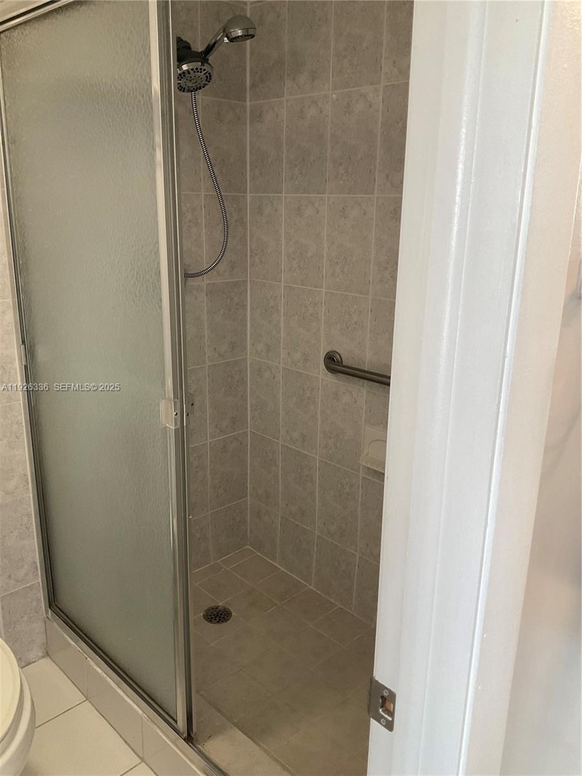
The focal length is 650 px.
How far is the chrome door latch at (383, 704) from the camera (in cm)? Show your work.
Opposite edges: (371, 678), (391, 731)
Real size ≈ 6.6 cm
Apparent size = √((391 − 371)² + (731 − 678)²) = 57 px
Depth = focal length × real size ÷ apparent size = 650 × 6.6 ÷ 57 = 75.3 cm
